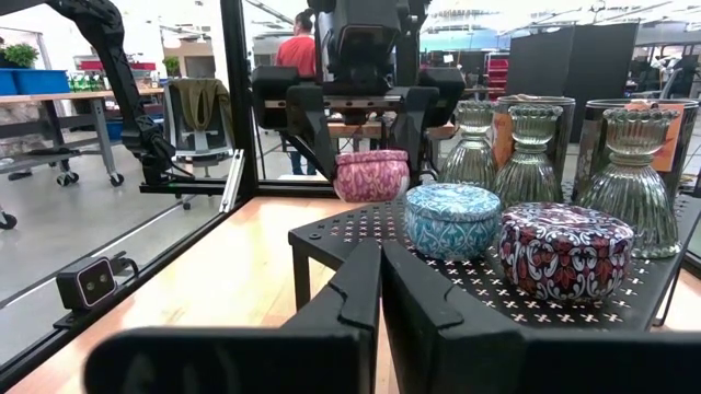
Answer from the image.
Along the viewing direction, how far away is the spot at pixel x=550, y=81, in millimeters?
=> 2244 mm
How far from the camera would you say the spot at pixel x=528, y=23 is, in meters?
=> 3.363 m
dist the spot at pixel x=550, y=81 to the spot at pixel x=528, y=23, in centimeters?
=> 151.9 cm
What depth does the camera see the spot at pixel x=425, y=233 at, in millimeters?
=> 221 mm
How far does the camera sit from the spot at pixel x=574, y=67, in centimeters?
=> 216.9 cm
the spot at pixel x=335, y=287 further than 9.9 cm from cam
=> no
